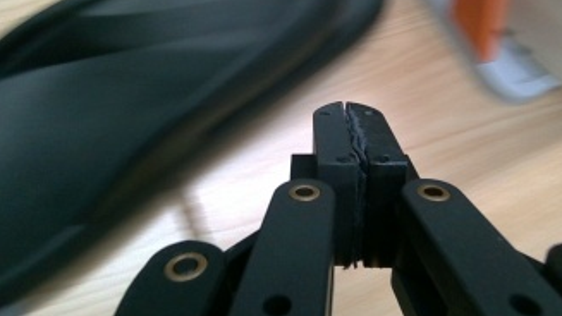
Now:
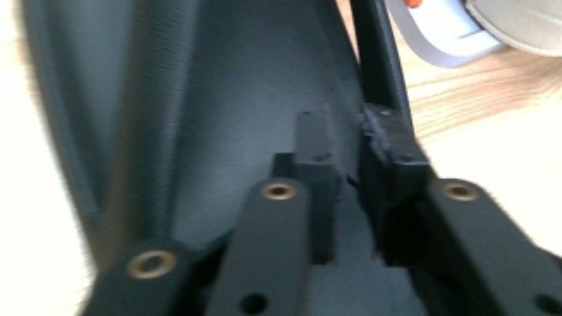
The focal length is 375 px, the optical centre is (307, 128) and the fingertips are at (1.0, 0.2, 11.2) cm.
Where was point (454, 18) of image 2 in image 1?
[519, 67]
